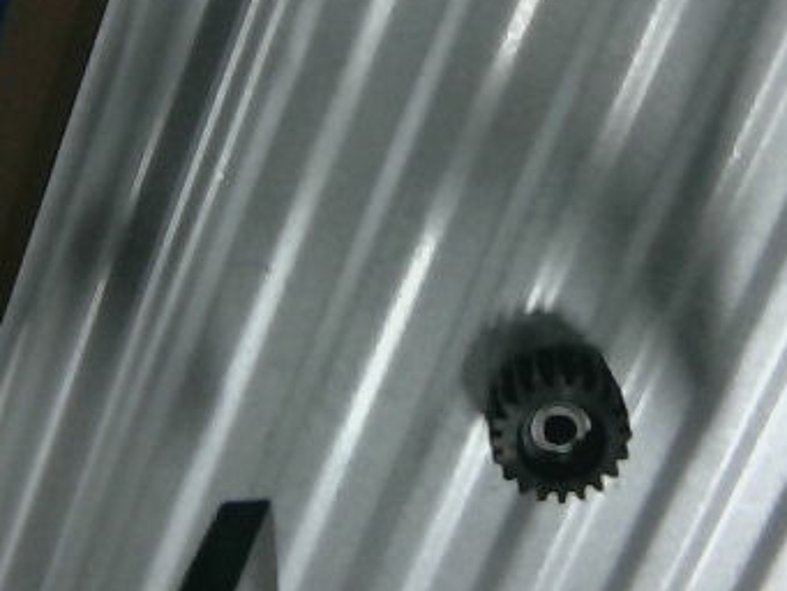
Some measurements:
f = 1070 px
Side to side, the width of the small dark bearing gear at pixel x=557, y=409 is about 2.1 cm.
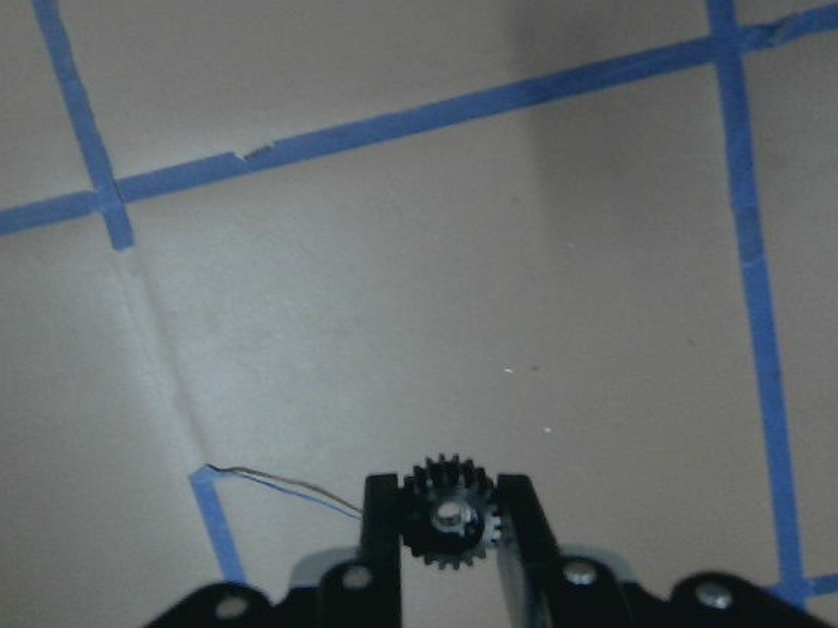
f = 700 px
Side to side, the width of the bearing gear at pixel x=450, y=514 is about 2.0 cm.
